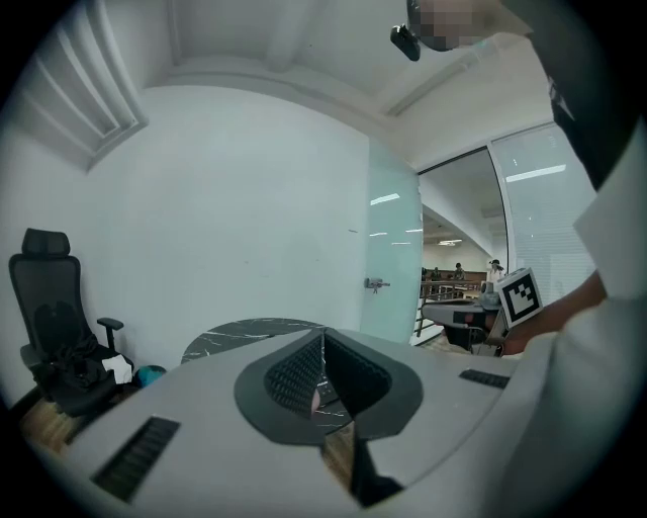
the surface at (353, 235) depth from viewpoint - 125 centimeters
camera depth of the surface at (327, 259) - 115 centimeters
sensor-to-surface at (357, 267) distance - 126 centimeters
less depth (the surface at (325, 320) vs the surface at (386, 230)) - the surface at (325, 320)
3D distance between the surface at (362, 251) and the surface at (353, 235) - 16 centimeters
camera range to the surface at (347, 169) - 124 centimeters
